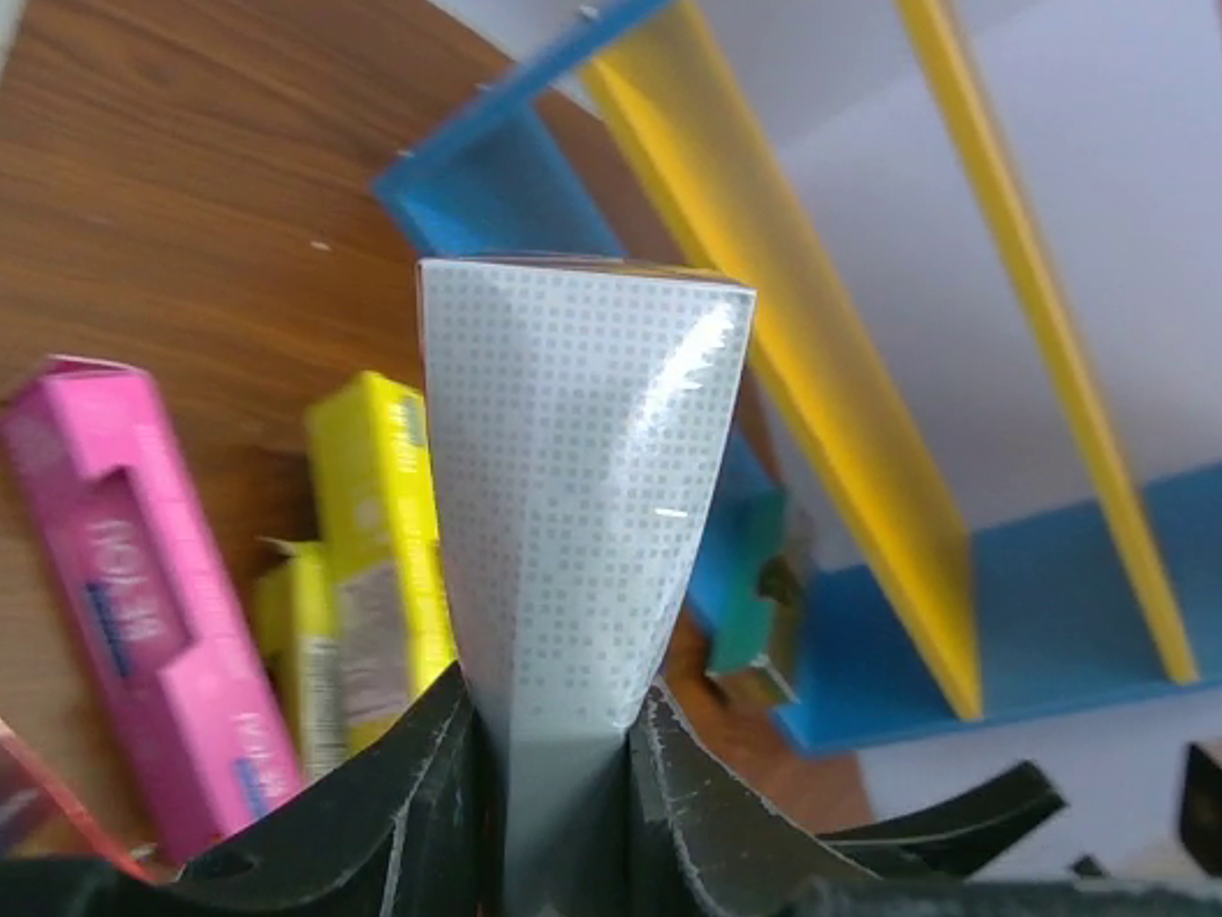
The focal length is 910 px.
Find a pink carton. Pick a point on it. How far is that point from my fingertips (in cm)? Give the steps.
Where the fingertips would meet: at (557, 684), depth ≈ 14.8 cm
Pink carton: at (86, 429), depth ≈ 27.6 cm
Ahead = object depth - fingertip depth = 27.6 - 14.8 = 12.8 cm
Right of the fingertips ≈ -15.2 cm
Down from the fingertips ≈ -5.7 cm
Distance = √(ahead² + right² + down²) = √(12.8² + (-15.2)² + (-5.7)²) = 20.7 cm
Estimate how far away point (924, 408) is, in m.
0.861
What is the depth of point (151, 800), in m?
0.291
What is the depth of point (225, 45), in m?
0.421
